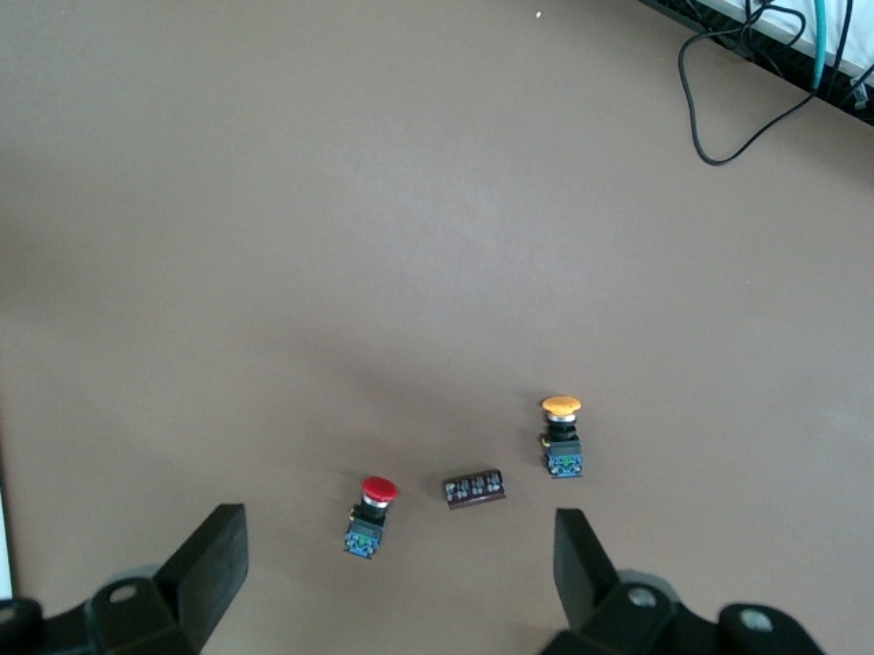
sideways alignment to the red-capped button at <372, 515> - 6 cm left
sideways alignment to the orange-capped button at <559, 438> - 14 cm right
sideways alignment to the dark brown cylinder - 5 cm right
